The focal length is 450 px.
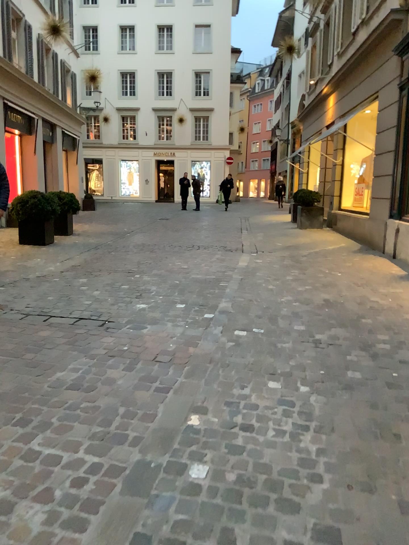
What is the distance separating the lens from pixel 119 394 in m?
2.59

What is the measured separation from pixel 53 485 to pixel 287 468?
3.25ft

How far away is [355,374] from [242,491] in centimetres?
140

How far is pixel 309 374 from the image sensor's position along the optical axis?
294 cm

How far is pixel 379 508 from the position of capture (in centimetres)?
176

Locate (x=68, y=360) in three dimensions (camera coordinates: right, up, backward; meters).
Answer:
(-0.91, -0.63, -3.03)

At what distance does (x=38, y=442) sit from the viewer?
83.0 inches

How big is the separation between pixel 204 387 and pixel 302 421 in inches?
24.8

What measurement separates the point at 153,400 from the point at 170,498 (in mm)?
791

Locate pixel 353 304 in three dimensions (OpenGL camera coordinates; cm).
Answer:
(153, -39, -461)

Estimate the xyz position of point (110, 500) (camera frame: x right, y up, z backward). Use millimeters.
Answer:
(-361, -910, -1755)

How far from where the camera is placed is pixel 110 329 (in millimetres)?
3609

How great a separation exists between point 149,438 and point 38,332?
5.68ft

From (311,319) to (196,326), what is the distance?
108cm

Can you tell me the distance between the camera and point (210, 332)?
3.68 m

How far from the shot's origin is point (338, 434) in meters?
2.26

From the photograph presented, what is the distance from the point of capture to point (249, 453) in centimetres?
208

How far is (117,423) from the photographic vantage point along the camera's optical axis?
90.0 inches
